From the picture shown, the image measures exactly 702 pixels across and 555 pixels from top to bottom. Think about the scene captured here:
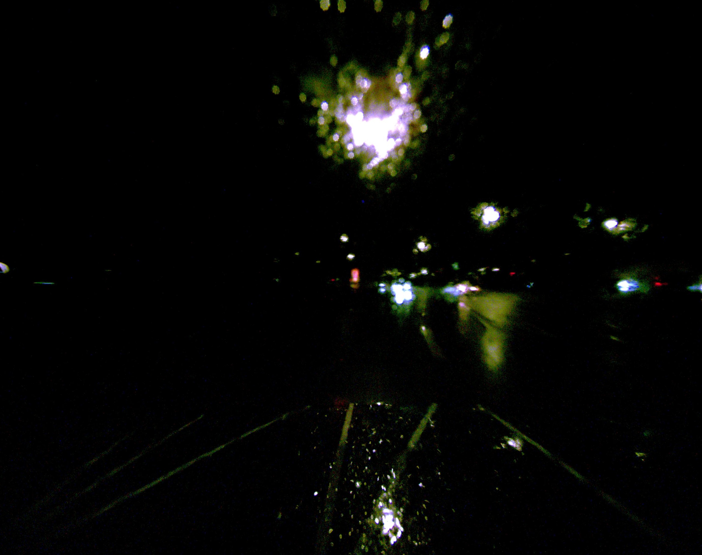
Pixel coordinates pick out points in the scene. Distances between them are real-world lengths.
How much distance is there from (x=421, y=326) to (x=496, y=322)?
3094 millimetres

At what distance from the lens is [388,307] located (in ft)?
47.2

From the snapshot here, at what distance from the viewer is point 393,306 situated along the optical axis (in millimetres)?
14746

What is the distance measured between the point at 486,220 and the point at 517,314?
28021 mm

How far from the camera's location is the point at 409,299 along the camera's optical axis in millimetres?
20971

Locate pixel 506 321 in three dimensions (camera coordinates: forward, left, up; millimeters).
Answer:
(9315, -5823, -1564)

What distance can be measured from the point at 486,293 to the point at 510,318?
18.7m

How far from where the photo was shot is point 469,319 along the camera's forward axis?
10.1 metres

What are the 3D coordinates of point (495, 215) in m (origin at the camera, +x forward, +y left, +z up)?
(33.54, -19.50, 8.79)

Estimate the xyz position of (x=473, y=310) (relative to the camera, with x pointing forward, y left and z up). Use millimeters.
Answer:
(12692, -6215, -1556)

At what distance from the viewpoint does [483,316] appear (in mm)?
10891

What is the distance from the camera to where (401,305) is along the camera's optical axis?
1565cm

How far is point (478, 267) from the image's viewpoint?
35704mm

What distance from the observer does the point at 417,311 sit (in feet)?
41.5

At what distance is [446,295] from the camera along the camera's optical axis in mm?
25640
